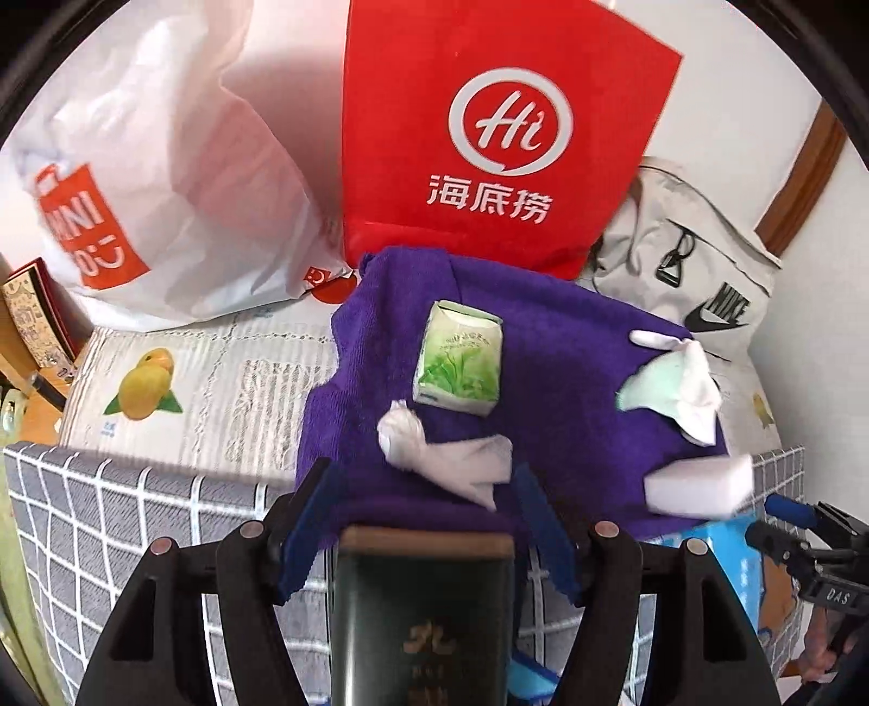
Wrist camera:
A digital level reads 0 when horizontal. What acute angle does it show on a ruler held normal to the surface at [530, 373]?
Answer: 90 deg
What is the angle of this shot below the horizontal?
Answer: 54 deg
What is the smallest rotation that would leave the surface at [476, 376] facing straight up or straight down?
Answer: 10 deg
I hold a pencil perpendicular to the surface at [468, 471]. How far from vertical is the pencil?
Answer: 13 deg
